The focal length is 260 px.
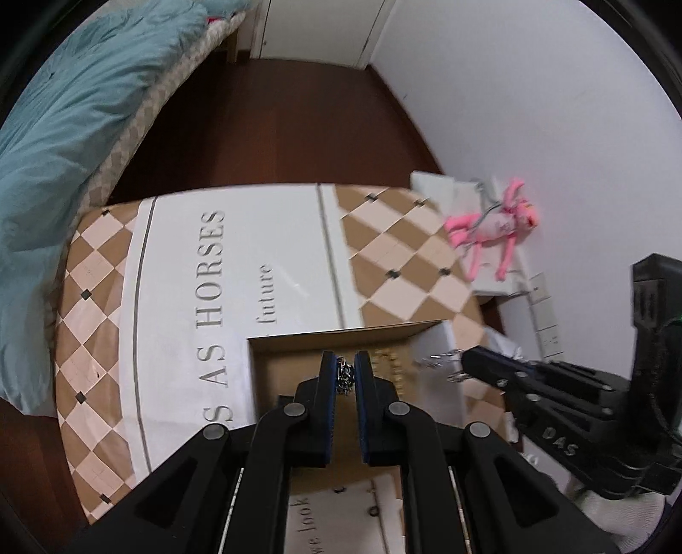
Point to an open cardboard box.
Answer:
(341, 339)

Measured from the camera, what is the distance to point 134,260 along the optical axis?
22.8 centimetres

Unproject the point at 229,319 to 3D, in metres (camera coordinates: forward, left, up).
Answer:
(0.241, 0.113, -0.030)

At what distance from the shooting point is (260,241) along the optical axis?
0.926 ft

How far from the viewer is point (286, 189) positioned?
320 millimetres

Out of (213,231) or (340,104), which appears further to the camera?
(340,104)

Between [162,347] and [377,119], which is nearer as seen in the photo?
[162,347]

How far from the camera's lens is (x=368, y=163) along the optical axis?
3.458 ft

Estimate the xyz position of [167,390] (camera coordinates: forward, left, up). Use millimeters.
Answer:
(195, 168, -96)

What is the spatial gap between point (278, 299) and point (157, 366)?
0.146m

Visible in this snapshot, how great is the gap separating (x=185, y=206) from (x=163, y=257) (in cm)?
7.3

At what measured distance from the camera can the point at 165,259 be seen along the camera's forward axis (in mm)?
241

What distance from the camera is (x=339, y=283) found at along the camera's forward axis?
289mm

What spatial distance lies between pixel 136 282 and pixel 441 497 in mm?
311

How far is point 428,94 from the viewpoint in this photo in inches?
40.27

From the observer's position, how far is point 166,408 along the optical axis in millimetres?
188

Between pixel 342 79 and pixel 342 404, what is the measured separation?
6.401 feet

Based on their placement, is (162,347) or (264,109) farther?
(264,109)

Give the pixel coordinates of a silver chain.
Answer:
(344, 375)
